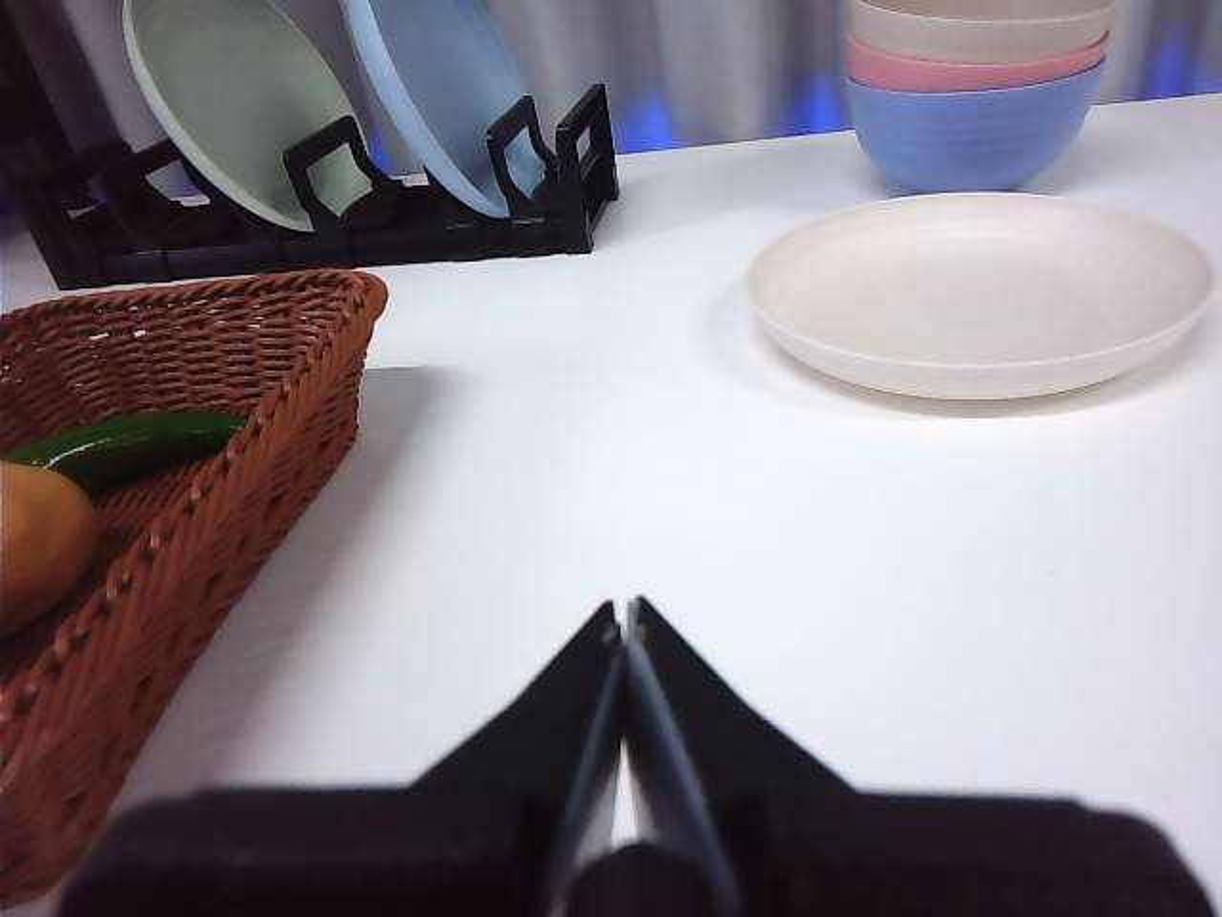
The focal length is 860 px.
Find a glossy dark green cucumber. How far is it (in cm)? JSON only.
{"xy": [125, 446], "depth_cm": 35.9}
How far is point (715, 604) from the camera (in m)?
0.286
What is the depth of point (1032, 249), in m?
0.468
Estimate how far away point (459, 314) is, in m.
0.528
